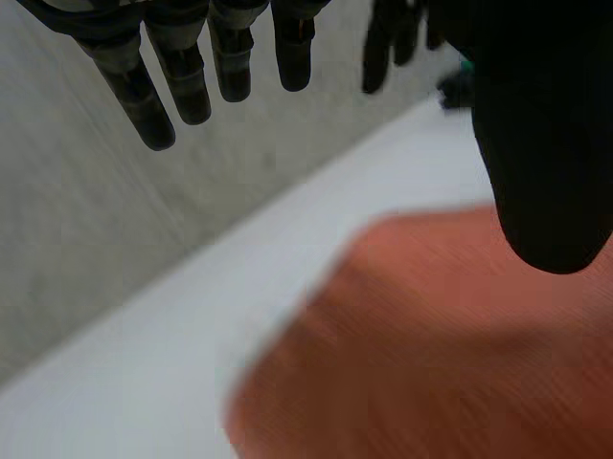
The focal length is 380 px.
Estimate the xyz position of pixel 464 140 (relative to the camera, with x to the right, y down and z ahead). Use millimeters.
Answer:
(203, -120, 485)

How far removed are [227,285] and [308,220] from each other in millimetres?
139

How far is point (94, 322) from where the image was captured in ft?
1.935

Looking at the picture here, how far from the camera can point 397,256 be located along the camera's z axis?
31.9 centimetres

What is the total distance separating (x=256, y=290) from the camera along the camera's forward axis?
1.305 ft

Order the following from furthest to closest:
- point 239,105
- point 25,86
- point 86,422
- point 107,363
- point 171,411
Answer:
point 239,105 → point 25,86 → point 107,363 → point 86,422 → point 171,411

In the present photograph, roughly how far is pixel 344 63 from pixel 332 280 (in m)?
0.592

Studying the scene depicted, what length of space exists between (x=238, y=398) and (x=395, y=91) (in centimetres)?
77.1

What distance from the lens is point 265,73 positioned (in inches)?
27.32

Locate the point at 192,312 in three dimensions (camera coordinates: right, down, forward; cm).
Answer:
(-13.2, 9.1, 43.0)

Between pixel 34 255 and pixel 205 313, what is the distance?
32.1 centimetres

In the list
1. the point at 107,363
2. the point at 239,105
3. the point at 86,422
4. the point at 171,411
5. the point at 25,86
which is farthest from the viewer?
the point at 239,105

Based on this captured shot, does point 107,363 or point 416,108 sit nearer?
point 107,363

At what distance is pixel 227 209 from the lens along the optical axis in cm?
68.1

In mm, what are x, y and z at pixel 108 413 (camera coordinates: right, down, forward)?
(-172, 157, 322)

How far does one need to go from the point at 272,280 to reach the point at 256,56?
471mm

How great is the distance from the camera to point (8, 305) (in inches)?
21.01

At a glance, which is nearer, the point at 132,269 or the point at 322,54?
the point at 132,269

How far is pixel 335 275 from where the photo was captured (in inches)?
13.42

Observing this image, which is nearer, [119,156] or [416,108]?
[119,156]

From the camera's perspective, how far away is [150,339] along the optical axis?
42.0 centimetres

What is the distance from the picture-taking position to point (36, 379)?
1.644 feet

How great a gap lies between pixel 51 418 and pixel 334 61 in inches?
28.81
